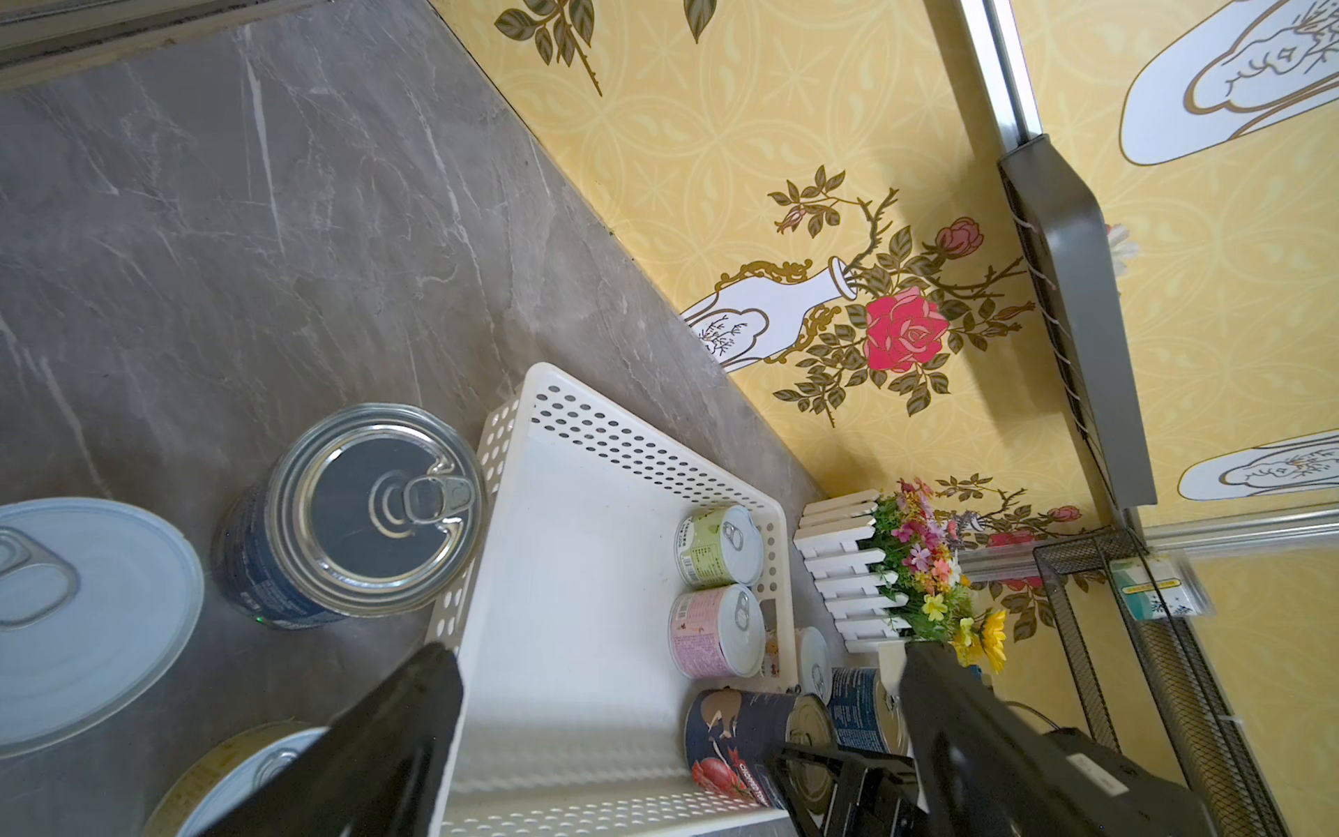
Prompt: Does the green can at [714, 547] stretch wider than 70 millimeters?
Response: yes

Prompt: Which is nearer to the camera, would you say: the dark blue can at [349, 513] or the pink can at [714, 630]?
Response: Should be the dark blue can.

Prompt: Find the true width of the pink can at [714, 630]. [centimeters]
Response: It's about 9.3 centimeters across.

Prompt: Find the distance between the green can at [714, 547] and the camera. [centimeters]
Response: 46.5 centimeters, roughly.

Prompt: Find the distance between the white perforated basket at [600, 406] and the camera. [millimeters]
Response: That's 383 millimeters.

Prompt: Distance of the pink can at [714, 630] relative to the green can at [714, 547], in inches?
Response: ~2.8 inches

